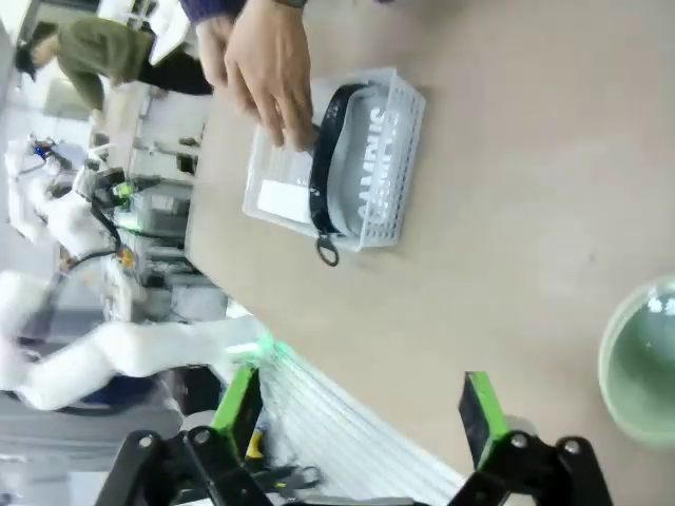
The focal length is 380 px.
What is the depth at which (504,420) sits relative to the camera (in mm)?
100

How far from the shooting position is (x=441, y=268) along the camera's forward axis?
1.392ft

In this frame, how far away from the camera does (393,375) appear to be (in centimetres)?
47.2

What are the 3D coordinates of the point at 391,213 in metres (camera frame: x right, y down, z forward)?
(0.064, -0.057, 0.448)

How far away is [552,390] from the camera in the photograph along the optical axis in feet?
1.045

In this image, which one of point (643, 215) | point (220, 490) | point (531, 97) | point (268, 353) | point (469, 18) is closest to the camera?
point (220, 490)

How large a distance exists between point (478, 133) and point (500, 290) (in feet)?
0.572

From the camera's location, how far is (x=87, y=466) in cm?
208.2

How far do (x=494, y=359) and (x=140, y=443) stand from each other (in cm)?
36.3

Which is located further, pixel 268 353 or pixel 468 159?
pixel 268 353

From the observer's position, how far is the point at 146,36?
156.9cm

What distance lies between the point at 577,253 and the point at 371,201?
229mm

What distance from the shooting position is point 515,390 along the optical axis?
1.144 ft

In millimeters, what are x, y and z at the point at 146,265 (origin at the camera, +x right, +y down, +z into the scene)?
(-1160, 25, 2098)

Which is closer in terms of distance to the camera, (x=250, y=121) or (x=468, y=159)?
(x=468, y=159)

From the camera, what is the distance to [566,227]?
0.316 meters

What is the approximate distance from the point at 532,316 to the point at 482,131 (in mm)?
207

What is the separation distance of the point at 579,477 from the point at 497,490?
0.073 feet

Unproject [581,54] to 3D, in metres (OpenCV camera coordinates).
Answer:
(0.249, -0.212, 0.291)

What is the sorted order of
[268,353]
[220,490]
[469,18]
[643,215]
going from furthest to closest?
[268,353] > [469,18] > [643,215] > [220,490]

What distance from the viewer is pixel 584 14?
28.1 cm

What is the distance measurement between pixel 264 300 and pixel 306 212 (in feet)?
0.888
